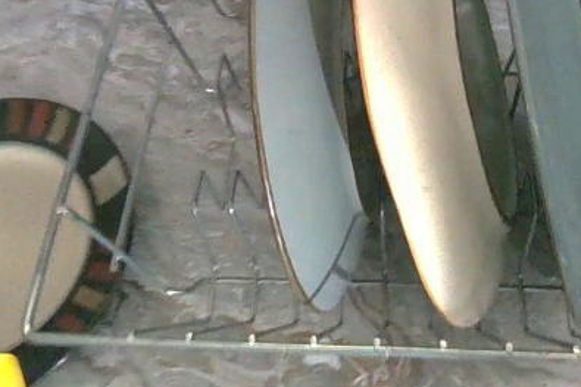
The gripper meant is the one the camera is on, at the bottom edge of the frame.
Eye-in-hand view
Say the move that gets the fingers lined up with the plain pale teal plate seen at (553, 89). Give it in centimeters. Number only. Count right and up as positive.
[8.2, 1.3]
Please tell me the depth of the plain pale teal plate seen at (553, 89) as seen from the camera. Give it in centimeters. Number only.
19.1
